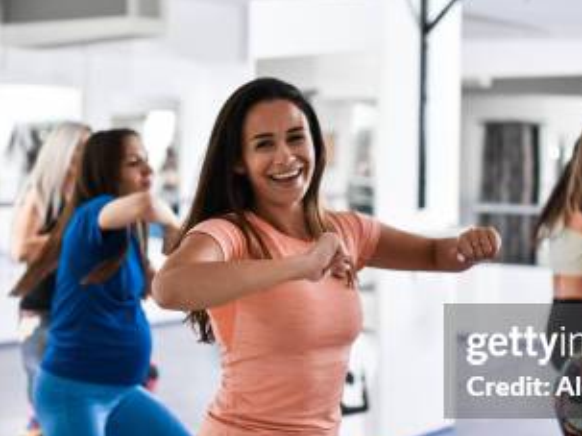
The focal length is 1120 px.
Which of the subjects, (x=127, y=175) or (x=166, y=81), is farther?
(x=166, y=81)

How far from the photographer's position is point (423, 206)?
5513 millimetres

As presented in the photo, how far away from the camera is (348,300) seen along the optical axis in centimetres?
204

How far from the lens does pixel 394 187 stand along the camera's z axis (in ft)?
17.4

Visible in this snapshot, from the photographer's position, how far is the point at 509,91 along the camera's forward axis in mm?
9194

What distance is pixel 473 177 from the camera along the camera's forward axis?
919 centimetres

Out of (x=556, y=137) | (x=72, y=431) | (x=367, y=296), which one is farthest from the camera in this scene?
(x=556, y=137)

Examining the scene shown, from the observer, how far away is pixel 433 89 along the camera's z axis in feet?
18.4

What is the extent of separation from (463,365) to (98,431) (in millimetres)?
4328

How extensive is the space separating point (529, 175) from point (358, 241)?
6.98 m

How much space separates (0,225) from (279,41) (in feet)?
11.9

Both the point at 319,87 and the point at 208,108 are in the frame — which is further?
the point at 208,108

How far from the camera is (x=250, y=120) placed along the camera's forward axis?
2052mm

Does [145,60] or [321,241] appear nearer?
[321,241]

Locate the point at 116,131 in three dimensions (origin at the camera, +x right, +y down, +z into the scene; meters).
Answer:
(-0.50, -0.25, 3.19)

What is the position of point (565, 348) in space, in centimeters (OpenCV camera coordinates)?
(82, 39, 331)

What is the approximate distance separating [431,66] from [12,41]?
3.82 meters

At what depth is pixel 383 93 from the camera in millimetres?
5228

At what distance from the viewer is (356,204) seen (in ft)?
20.1

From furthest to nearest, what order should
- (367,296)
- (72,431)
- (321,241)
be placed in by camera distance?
(367,296) > (72,431) > (321,241)

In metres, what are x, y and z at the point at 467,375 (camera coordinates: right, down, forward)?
(1.05, 0.93, 6.56)

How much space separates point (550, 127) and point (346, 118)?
3.98 metres

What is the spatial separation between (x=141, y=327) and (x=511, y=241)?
6.35 metres
